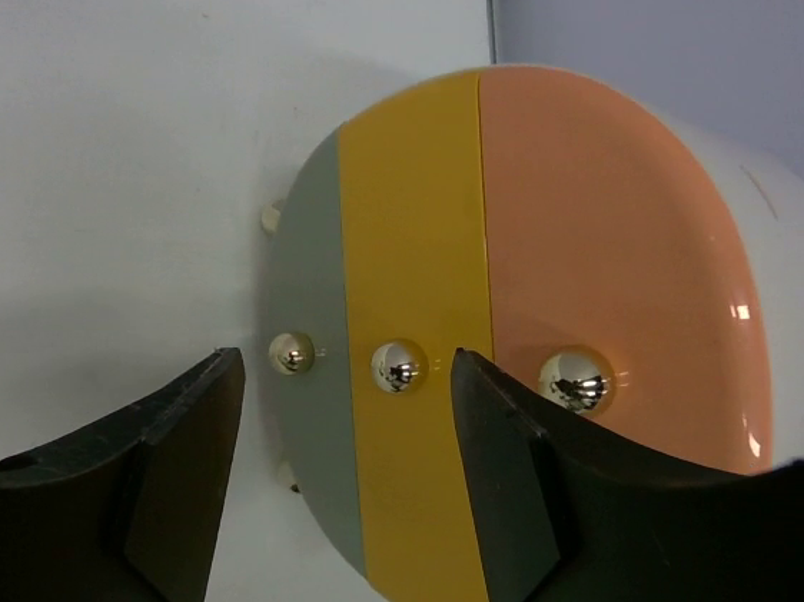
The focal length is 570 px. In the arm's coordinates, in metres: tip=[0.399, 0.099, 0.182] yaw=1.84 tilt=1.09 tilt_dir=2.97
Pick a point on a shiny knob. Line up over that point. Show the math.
Shiny knob: pixel (396, 366)
Where the gripper would land: (130, 344)
Error right in the picture: about 0.060 m
Error up in the picture: about -0.007 m
Picture right, in the arm's axes = (cos(yaw), sin(yaw)) = (cos(1.84), sin(1.84)) = (-0.266, 0.964)
Picture up, in the arm's axes = (-sin(yaw), cos(yaw)) = (-0.964, -0.266)
Move = error right * picture right + error up * picture up = 0.060 * (-0.266, 0.964) + (-0.007) * (-0.964, -0.266) = (-0.009, 0.060) m
Goal = tip + move = (0.399, 0.099) + (-0.009, 0.060) = (0.390, 0.159) m
Length of the move = sqrt((-0.009)^2 + 0.060^2) = 0.061 m
Lined up before the move (within 0.02 m)? 0.061 >= 0.02, so no
